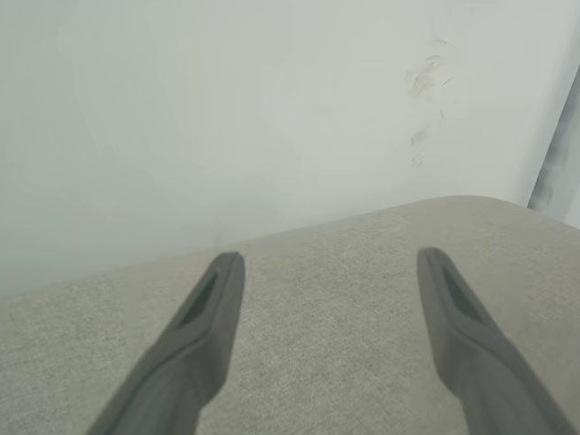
The range from the camera to the pale wall near 139,85 is 44.6 cm.
The range offset of point 10,38 beyond point 167,362 is 30.1 cm.
The actual distance between point 273,406 and the pale wall near 139,85 is close to 35.5 cm.
Checking point 273,406 against point 491,377, the one with less depth is point 491,377.
From the camera, point 246,95 is more distant than point 314,253 by 17.9 cm.
